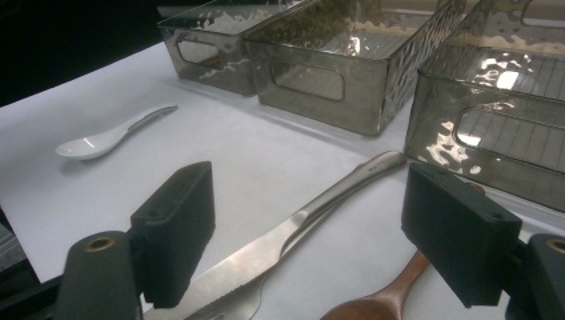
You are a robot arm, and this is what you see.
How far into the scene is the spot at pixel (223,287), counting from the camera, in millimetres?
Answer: 184
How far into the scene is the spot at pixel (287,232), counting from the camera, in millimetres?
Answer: 208
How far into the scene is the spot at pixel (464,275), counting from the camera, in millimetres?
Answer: 71
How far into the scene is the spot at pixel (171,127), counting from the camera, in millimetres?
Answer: 332
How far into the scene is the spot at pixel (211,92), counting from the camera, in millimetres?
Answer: 381
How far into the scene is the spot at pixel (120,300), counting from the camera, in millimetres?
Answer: 47
